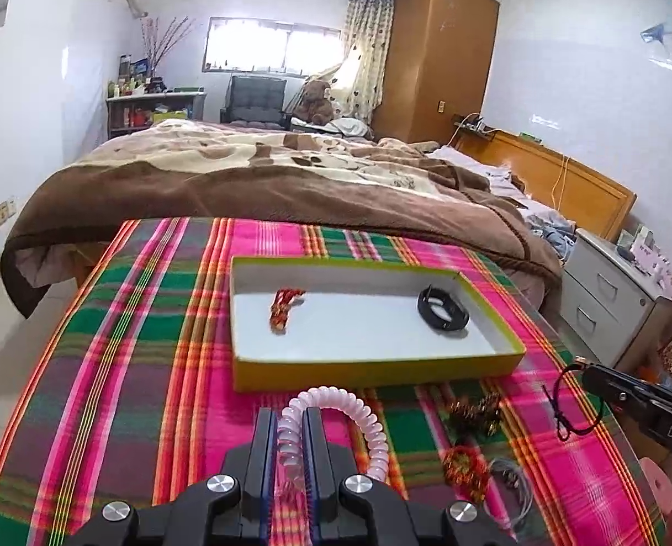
(1) distance the brown-blanket bed near (274, 181) and pixel (383, 111)
Solution: 219.1cm
(2) What's the camera's distance to the brown-blanket bed near (274, 181)?
Solution: 88.7cm
(3) how far away is pixel (383, 111) from the camera in this shot
Solution: 266.0cm
